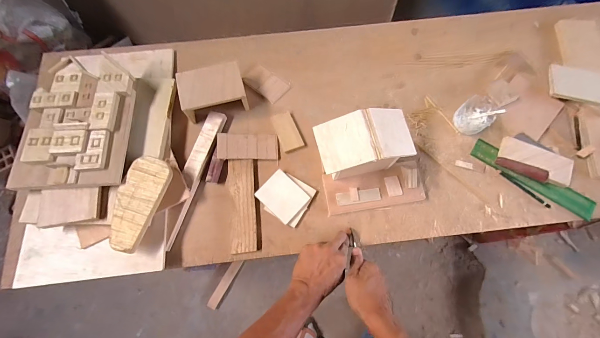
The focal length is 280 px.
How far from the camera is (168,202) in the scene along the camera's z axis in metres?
0.539

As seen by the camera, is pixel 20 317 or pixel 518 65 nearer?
pixel 518 65

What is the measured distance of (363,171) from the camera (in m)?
0.557

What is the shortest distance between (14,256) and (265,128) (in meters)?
0.518

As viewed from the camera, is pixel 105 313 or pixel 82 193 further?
pixel 105 313

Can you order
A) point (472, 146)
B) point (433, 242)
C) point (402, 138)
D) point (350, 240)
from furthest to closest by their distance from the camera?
point (433, 242) > point (472, 146) > point (350, 240) > point (402, 138)

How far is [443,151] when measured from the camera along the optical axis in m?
0.599

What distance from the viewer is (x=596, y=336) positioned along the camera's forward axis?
117.8cm

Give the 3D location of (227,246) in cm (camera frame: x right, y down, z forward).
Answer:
(-14.0, 14.9, 53.6)

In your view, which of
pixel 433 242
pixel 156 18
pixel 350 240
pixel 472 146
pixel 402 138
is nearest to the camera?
pixel 402 138

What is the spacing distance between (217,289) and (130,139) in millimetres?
890

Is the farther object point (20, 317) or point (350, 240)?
point (20, 317)

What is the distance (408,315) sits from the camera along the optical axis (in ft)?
3.917

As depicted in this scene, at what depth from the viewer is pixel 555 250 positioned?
1.239 meters

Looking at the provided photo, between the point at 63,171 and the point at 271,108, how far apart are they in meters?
0.405

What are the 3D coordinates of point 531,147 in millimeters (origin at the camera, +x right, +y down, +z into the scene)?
(473, -43, 569)

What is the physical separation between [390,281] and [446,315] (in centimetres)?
27.5

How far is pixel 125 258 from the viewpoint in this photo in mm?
505

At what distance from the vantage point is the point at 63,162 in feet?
1.634

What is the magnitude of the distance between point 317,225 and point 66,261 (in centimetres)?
45.8

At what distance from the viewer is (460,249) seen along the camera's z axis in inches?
50.11

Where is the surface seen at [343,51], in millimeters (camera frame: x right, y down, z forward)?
(107, -288, 679)

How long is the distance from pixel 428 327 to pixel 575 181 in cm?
88.5
